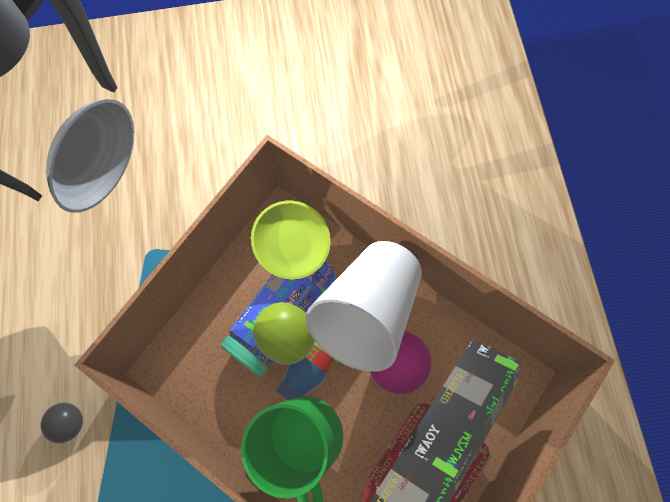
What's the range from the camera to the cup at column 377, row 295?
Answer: The cup at column 377, row 295 sits about 48.0 cm away.
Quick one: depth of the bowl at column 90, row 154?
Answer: About 48.4 cm from the camera.
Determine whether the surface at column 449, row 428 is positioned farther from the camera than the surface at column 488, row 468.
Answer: No
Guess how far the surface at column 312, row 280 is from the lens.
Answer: That's 58.5 cm.
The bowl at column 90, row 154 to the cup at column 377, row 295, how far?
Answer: It comes to 29.2 cm.
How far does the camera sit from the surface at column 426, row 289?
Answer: The surface at column 426, row 289 sits about 64.3 cm away.
